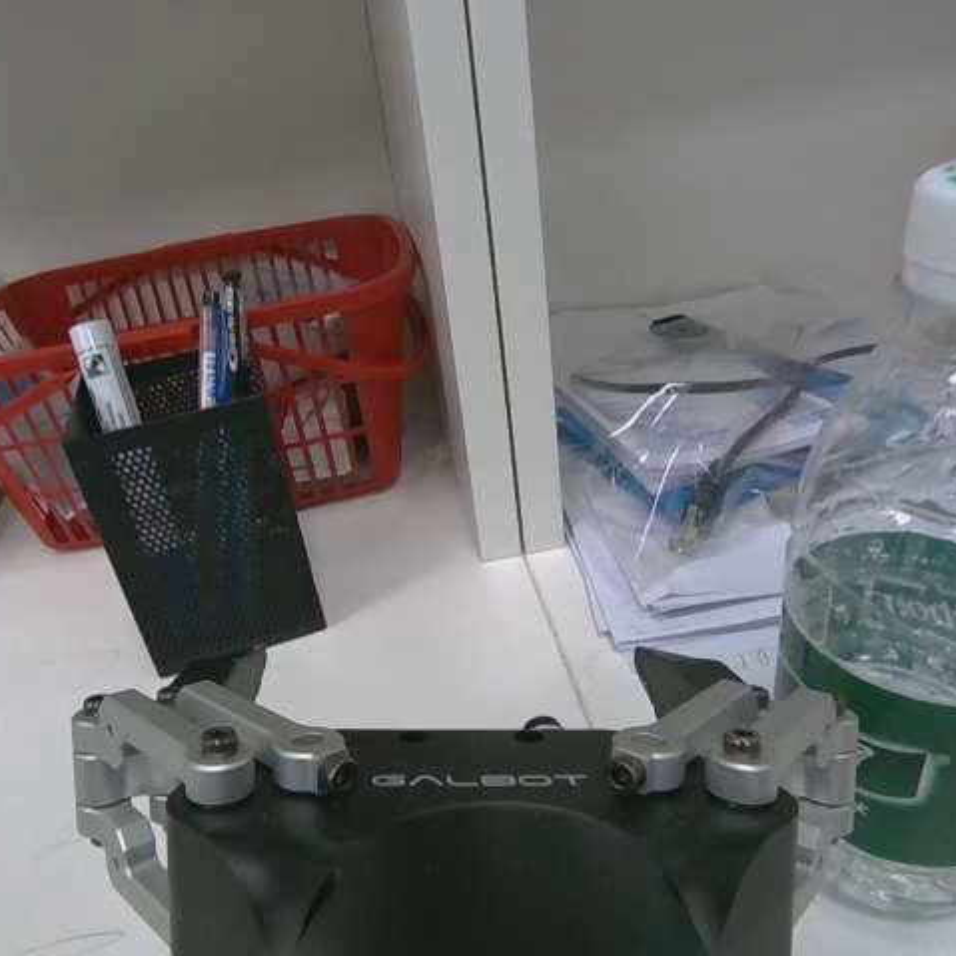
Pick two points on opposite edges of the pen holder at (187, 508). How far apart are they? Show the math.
Actual size ≈ 7.0 cm
Opposite edges: (100, 534), (286, 481)
Apparent size = √((286 - 100)² + (534 - 481)²) = 193 px
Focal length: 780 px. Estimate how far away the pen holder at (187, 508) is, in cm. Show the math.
Depth = focal length · actual size / apparent size = 780 · 7.0 / 193 = 28.3 cm
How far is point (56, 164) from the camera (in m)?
0.471
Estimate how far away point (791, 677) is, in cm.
18.8
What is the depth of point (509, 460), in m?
0.329
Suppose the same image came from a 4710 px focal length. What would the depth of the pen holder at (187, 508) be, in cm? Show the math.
Depth = focal length · actual size / apparent size = 4710 · 7.0 / 193 = 170.8 cm
